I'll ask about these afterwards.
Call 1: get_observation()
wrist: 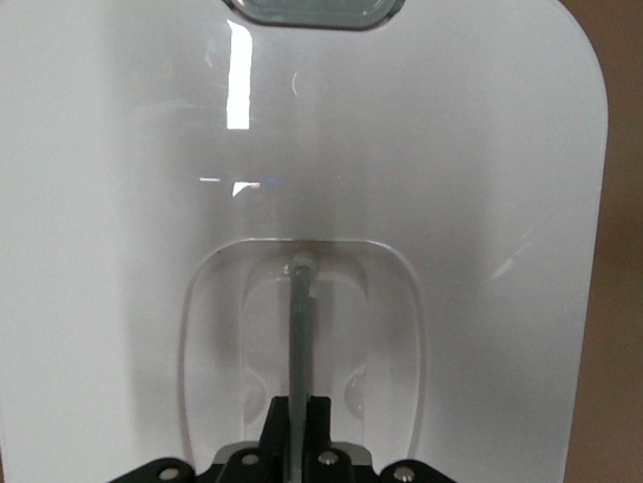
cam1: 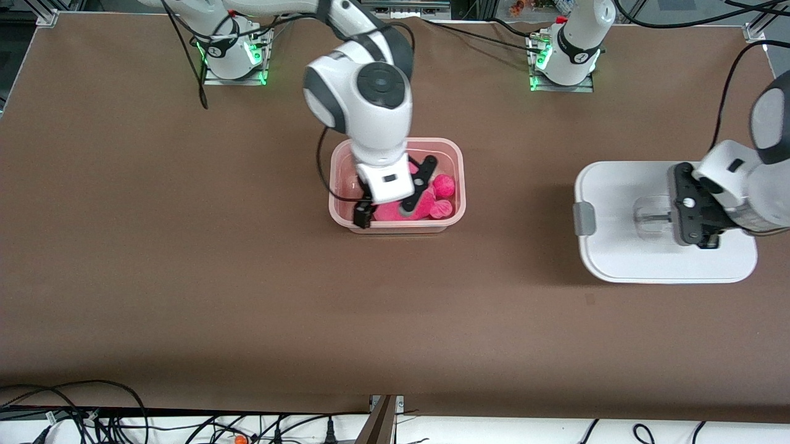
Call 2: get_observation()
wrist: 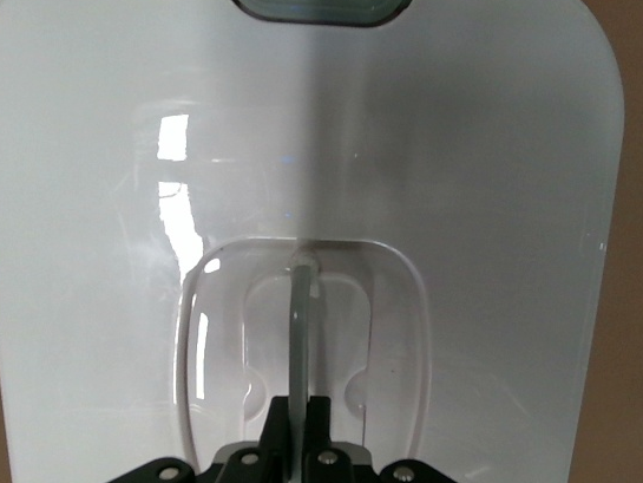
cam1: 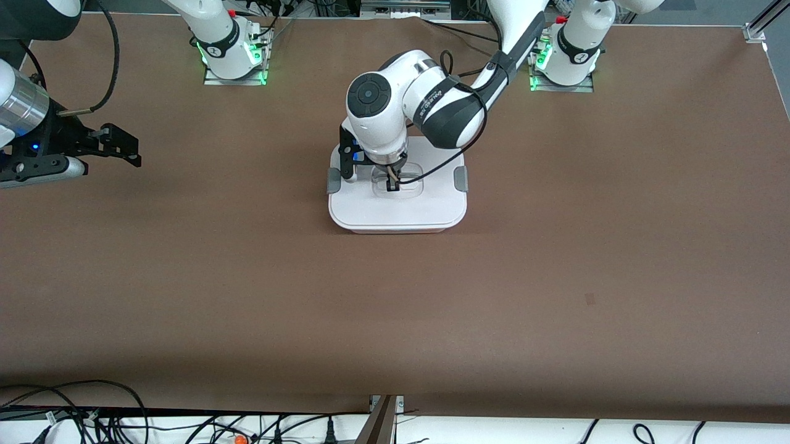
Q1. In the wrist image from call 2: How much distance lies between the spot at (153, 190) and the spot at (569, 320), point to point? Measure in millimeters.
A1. That's roughly 179 mm.

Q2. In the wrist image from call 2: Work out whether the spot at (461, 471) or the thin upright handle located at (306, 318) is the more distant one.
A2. The spot at (461, 471), it's more distant.

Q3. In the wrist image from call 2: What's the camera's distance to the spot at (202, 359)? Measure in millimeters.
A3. About 181 mm from the camera.

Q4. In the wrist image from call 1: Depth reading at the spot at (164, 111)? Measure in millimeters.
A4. The camera is 167 mm from the spot at (164, 111).

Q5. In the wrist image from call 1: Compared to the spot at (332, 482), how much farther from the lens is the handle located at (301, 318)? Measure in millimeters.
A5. 64 mm behind.

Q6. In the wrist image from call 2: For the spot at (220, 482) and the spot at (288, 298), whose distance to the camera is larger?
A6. The spot at (288, 298) is the more distant one.

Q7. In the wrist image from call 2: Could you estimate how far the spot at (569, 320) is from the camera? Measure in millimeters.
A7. Maybe 196 mm.

